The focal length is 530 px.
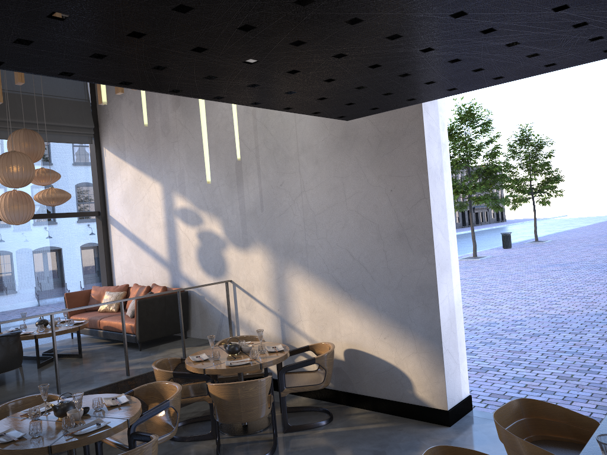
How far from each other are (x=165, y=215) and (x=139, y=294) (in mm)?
1239

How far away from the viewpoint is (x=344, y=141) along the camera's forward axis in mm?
5673

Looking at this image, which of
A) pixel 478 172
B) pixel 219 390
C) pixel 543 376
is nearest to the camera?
pixel 219 390

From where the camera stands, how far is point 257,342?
19.8ft

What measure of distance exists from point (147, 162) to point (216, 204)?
175cm

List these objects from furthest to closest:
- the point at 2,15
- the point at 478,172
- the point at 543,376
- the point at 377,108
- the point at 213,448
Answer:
1. the point at 478,172
2. the point at 543,376
3. the point at 213,448
4. the point at 377,108
5. the point at 2,15

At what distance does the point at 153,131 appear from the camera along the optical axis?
8.03 meters

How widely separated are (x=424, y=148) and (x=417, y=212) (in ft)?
2.04

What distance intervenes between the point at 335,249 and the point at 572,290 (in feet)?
29.1

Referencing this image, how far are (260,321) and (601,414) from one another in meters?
3.86

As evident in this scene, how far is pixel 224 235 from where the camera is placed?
7073 millimetres

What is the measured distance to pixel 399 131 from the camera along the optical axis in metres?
5.22

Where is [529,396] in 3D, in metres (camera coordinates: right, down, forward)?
(2.49, 1.87, 5.80)

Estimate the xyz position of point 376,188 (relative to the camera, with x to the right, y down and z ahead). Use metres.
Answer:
(0.76, -0.41, 5.44)

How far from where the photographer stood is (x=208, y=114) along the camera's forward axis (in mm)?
7140

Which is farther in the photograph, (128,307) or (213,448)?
(128,307)

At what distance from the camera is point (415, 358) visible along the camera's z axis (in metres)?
5.27

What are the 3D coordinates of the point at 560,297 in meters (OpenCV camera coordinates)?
(5.68, 1.54, 11.62)

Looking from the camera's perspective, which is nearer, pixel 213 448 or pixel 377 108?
pixel 377 108

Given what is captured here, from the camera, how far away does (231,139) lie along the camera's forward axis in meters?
6.86

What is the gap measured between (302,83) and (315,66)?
91 millimetres

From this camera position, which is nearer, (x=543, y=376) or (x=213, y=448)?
(x=213, y=448)

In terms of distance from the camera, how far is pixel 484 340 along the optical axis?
27.5 feet
